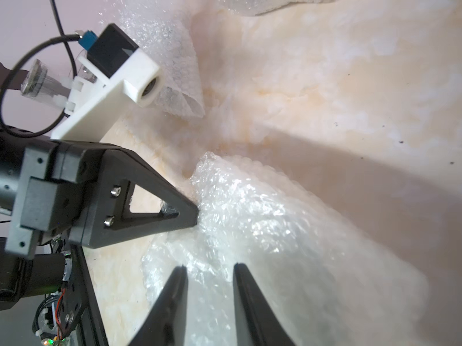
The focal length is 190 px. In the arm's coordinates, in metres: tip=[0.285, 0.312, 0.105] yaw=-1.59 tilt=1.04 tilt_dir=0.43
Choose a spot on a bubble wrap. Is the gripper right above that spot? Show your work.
Bubble wrap: at (154, 22)
Going straight down, the gripper lands at: (276, 272)
Gap right in the image ≈ -0.091 m
Gap up in the image ≈ 0.274 m
Image right, in the arm's axes = (cos(yaw), sin(yaw)) = (cos(-1.59), sin(-1.59)) = (-0.019, -1.000)
Image up, in the arm's axes = (-sin(yaw), cos(yaw)) = (1.000, -0.019)
Move = gap right × image right + gap up × image up = -0.091 × (-0.019, -1.000) + 0.274 × (1.000, -0.019) = (0.276, 0.086) m
New position = tip + move = (0.285, 0.312) + (0.276, 0.086) = (0.561, 0.398) m
Distance to move = √(0.276² + 0.086²) = 0.289 m
Lined up (within 0.02 m)? 0.289 ≥ 0.02, so no
